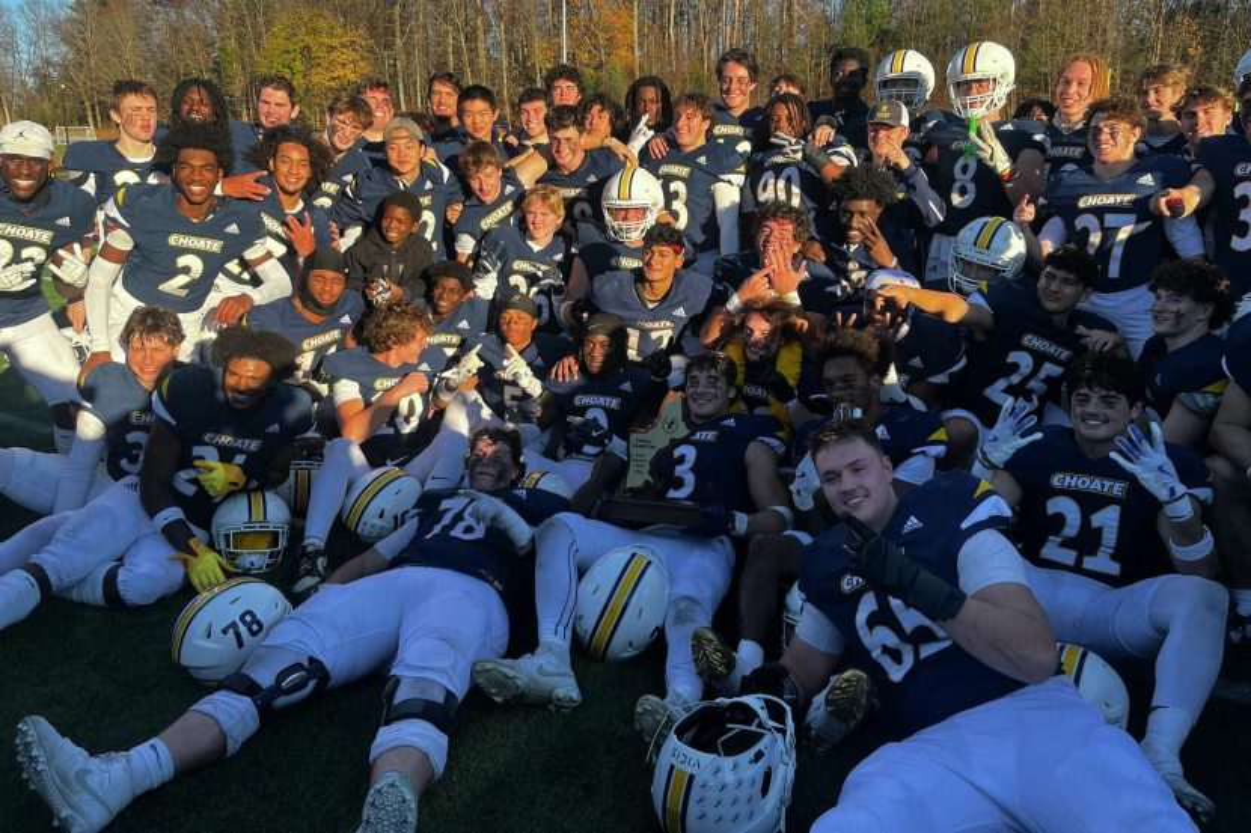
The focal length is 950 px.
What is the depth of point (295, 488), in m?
5.645
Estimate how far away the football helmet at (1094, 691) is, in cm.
333.2
